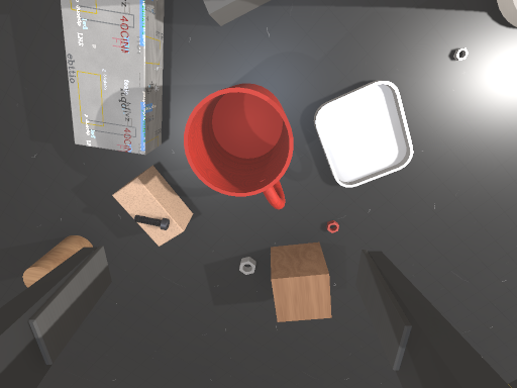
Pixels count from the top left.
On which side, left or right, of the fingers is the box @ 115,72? left
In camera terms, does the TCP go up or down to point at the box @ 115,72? up
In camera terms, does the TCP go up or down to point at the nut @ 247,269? down
